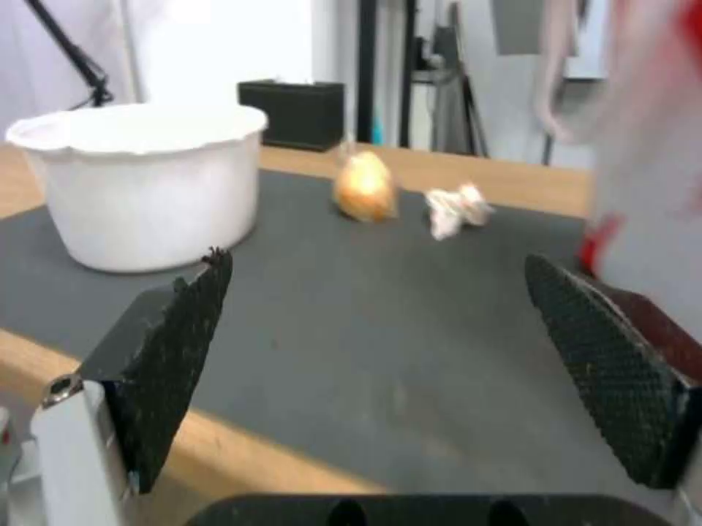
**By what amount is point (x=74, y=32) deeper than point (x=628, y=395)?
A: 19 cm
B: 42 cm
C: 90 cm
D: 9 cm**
C

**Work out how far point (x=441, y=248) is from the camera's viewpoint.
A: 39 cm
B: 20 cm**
A

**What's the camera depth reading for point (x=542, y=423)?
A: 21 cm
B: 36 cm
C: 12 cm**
A

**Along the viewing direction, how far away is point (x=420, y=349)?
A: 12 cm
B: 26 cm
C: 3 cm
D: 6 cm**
B

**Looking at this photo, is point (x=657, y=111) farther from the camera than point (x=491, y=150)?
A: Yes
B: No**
B

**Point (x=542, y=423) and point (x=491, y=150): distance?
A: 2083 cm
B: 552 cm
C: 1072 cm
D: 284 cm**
D

